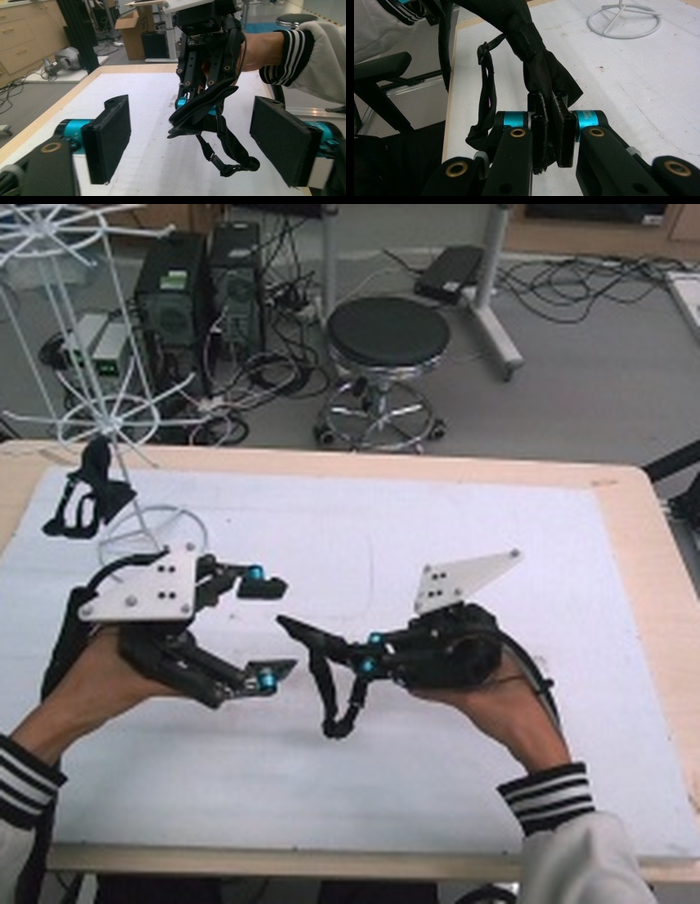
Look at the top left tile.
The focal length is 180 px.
distance from the surface at (6,90) to the surface at (310,107) is roughly 3.2m
The surface at (301,36) and the surface at (39,88) sit about 2.5m from each other.
Checking the surface at (301,36) against the surface at (6,90), the one with less depth is the surface at (301,36).
The surface at (15,23) sits 2.3m from the camera.
The surface at (39,88) appears at a camera distance of 2.1m.
The depth of the surface at (53,8) is 2.8m.
